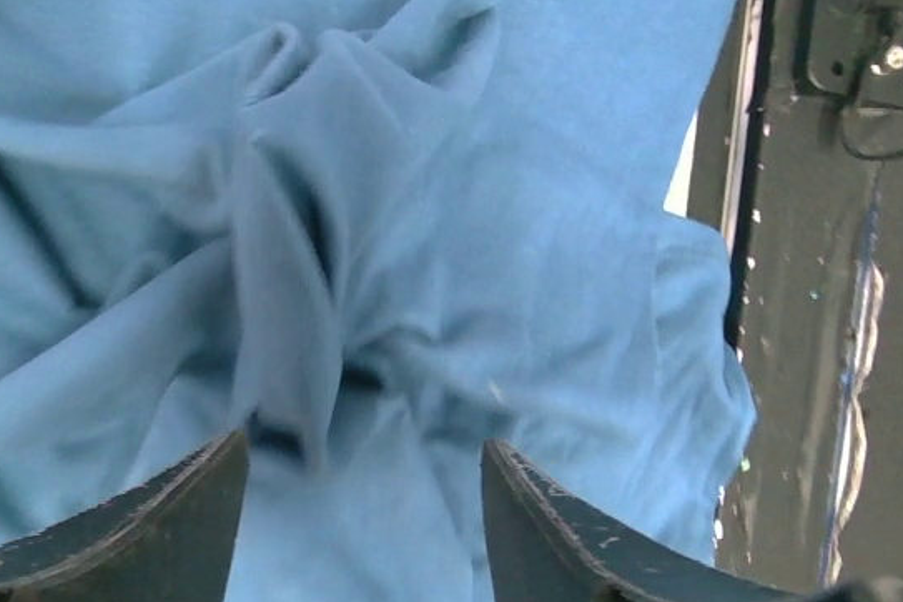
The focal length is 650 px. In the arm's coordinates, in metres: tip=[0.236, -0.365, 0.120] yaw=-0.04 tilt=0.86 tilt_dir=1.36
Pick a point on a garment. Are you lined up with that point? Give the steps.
Garment: pixel (341, 213)
Where the gripper would land, going straight down: (336, 426)
Offset right in the image ≈ -0.003 m
Offset up in the image ≈ 0.057 m
Image right, in the arm's axes = (cos(yaw), sin(yaw)) = (cos(-0.04), sin(-0.04)) = (0.999, -0.040)
Image up, in the arm's axes = (-sin(yaw), cos(yaw)) = (0.040, 0.999)
Move = offset right · image right + offset up · image up = -0.003 · (0.999, -0.040) + 0.057 · (0.040, 0.999) = (-0.001, 0.057) m
New position = tip + move = (0.236, -0.365) + (-0.001, 0.057) = (0.235, -0.308) m
Length of the move = √((-0.001)² + 0.057²) = 0.057 m
Lined up (within 0.02 m)? 0.057 ≥ 0.02, so no
